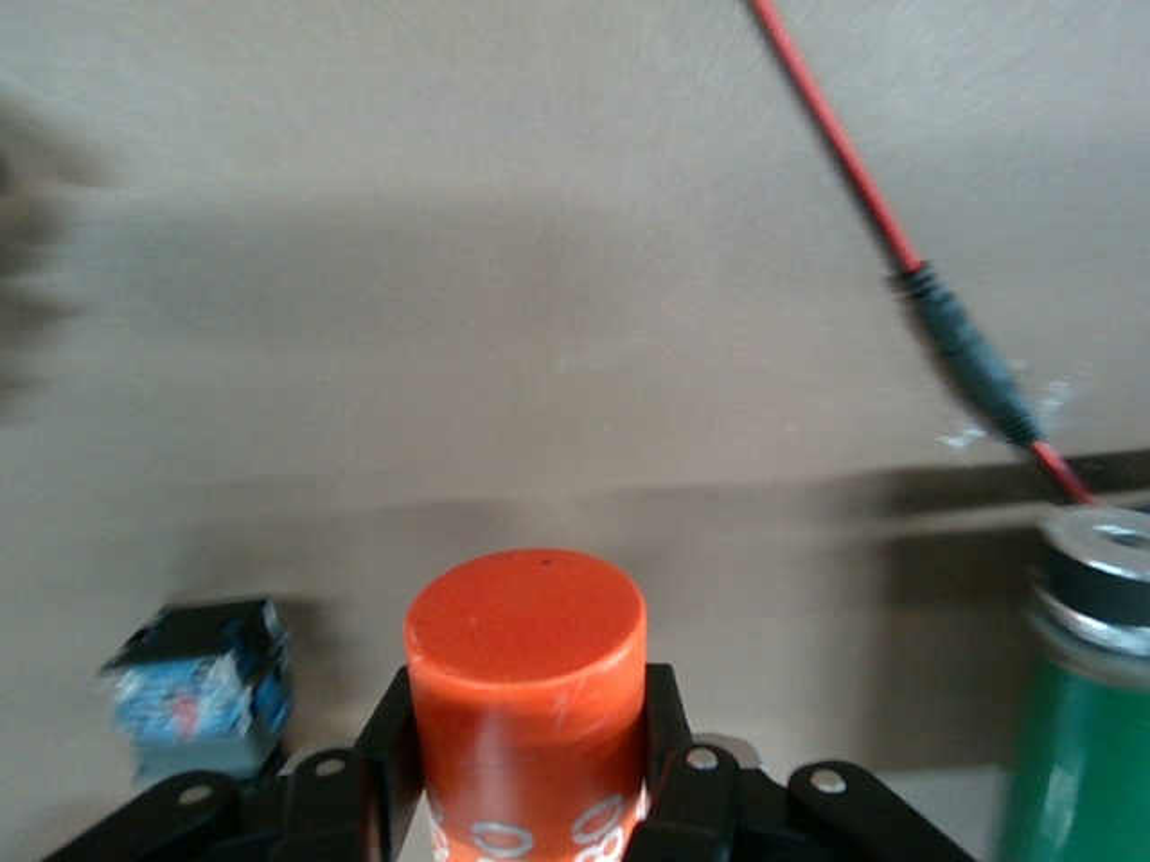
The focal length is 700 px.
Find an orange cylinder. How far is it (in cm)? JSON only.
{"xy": [525, 656], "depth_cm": 12.3}
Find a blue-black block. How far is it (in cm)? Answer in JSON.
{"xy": [200, 670], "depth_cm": 18.3}
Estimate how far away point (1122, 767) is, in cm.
14.7
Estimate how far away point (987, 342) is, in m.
0.180
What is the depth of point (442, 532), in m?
0.198
